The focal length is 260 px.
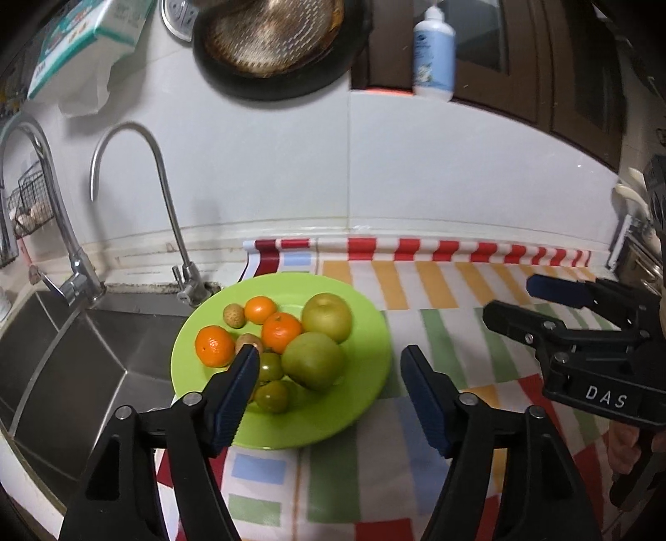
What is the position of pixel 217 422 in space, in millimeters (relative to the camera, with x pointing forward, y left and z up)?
(67, 36, -44)

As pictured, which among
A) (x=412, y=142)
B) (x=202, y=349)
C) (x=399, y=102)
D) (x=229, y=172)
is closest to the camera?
(x=202, y=349)

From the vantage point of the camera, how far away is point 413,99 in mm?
259

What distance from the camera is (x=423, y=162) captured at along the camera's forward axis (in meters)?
0.314

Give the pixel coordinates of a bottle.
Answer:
(433, 50)

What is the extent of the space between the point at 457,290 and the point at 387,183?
0.180 metres

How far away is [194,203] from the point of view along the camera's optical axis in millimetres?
353

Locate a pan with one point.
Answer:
(274, 45)

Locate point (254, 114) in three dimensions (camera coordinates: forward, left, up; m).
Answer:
(0.276, 0.100, 0.225)

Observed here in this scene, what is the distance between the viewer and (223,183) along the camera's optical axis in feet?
1.102

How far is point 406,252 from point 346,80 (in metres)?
0.264

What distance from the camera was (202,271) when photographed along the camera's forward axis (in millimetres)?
380

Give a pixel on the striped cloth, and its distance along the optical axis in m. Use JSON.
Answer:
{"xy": [437, 300], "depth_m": 0.310}

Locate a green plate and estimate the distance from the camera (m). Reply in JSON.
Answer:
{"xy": [366, 345], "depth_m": 0.239}

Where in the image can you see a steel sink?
(62, 366)

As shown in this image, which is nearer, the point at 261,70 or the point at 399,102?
the point at 261,70

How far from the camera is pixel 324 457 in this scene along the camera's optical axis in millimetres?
165

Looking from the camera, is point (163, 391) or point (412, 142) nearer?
point (163, 391)

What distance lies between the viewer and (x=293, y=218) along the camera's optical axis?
373 mm

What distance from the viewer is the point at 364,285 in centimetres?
33.7

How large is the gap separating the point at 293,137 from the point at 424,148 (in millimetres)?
179

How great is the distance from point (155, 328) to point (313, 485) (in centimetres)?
29.5
